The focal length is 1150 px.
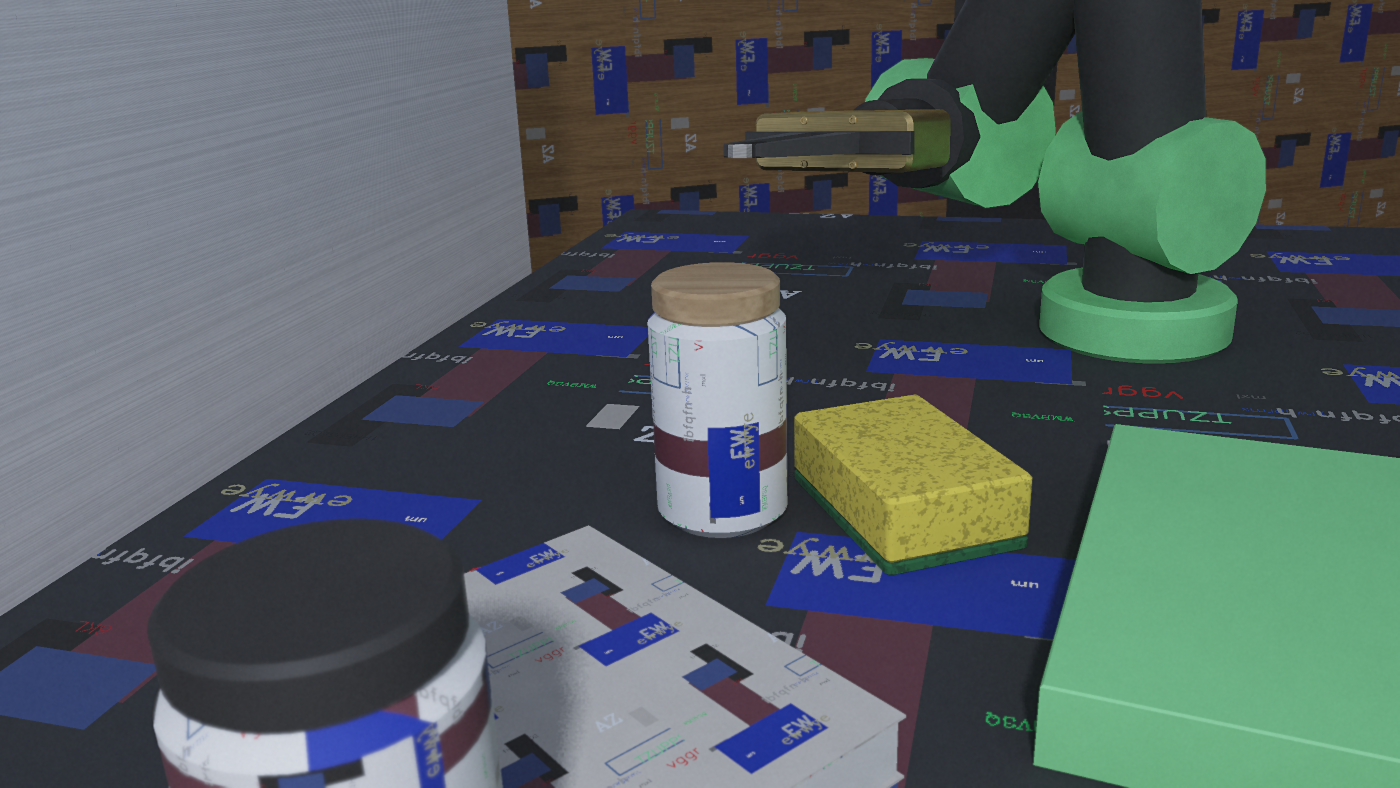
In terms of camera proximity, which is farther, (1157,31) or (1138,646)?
(1157,31)

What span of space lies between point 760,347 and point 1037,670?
7.09 inches

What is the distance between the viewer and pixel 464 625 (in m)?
0.232

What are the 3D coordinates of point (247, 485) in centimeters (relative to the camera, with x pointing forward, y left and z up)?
(62.9, 24.7, -5.0)

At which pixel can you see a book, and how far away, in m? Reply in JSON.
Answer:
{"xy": [658, 683], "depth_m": 0.402}

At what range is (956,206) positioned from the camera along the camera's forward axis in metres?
1.564

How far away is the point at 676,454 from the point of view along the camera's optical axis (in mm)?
540

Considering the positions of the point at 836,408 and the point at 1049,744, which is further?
the point at 836,408

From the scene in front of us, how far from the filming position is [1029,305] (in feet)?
2.907

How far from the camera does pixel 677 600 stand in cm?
45.3

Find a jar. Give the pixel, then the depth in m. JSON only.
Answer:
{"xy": [719, 398], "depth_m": 0.522}

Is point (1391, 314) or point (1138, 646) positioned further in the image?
point (1391, 314)

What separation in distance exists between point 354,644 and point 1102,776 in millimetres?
276

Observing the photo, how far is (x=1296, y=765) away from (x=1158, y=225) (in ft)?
1.426

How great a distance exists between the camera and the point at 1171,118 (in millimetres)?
718

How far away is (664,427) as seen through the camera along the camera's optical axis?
54.1cm

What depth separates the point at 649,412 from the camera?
2.323 ft

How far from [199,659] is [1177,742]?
0.978 feet

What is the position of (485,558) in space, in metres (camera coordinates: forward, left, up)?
(0.543, 0.101, -0.077)
